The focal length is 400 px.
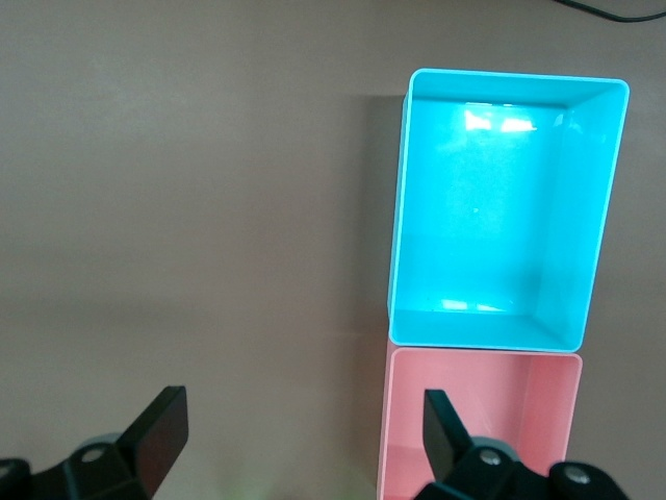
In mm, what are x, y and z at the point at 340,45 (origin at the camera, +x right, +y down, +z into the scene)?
(7, -268, 520)

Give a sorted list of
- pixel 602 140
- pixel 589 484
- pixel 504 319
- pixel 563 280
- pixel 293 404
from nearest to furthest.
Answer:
pixel 589 484 < pixel 602 140 < pixel 563 280 < pixel 504 319 < pixel 293 404

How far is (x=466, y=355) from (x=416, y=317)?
0.359 feet

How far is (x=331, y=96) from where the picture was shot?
53.3 cm

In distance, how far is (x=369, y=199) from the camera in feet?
1.84

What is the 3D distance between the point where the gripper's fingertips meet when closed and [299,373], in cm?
46.8

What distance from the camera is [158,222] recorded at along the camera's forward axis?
56.8cm

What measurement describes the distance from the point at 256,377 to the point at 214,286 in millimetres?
154

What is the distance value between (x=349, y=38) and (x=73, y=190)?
431 millimetres

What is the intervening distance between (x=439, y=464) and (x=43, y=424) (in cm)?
73.9

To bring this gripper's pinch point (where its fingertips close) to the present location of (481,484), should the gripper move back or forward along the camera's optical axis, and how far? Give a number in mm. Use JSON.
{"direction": "back", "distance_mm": 69}

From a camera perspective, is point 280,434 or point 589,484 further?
point 280,434

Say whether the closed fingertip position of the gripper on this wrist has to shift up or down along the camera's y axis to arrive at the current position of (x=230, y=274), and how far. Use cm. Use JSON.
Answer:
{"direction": "up", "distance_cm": 2.7}

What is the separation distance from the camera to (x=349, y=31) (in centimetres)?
51.7

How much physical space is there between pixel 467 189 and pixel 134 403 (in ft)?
1.96

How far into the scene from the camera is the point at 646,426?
0.63m

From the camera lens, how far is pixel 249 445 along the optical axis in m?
0.64

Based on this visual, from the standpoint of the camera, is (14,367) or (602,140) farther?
(14,367)

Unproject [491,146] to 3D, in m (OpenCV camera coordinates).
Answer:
(0.213, -0.143, 0.546)

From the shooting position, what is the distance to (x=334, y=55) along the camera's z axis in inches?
20.59

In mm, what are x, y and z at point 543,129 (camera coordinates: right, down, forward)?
(282, -165, 542)

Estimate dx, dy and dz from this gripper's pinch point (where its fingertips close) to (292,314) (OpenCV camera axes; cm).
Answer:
(-5.2, 3.2, 43.0)

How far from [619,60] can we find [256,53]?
475 mm

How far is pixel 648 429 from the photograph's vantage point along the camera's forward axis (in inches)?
24.70

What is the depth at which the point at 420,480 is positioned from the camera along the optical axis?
64.8 cm

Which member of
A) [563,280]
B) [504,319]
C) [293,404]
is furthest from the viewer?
[293,404]

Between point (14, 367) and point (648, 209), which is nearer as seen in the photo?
point (648, 209)
